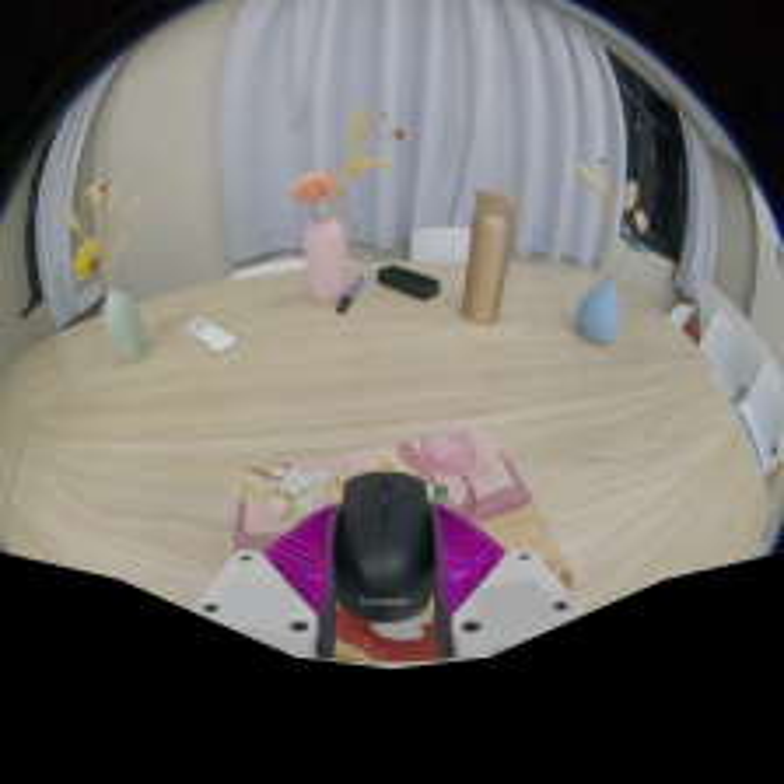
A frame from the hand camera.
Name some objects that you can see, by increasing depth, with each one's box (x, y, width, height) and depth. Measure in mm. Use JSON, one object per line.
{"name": "floral mouse pad", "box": [234, 430, 344, 235], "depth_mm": 267}
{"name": "orange flower", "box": [290, 172, 42, 31], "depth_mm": 352}
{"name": "brown bottle", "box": [462, 192, 56, 134], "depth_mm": 358}
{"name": "blue vase", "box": [578, 276, 42, 67], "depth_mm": 415}
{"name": "white remote control", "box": [186, 318, 48, 36], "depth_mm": 425}
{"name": "pink vase", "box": [304, 220, 42, 84], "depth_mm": 429}
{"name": "white chair", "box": [410, 228, 62, 34], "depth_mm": 986}

